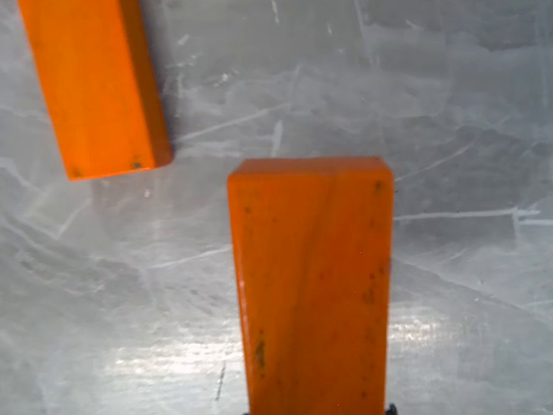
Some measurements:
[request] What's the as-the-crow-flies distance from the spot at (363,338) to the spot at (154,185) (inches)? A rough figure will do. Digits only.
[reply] 4
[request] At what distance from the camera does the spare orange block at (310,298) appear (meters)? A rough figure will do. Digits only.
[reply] 0.07
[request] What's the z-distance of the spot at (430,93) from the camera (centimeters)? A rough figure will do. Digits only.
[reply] 12
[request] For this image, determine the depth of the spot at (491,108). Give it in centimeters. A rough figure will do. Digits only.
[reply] 12
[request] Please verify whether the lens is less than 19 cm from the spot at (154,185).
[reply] Yes.
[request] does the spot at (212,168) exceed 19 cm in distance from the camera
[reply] No.
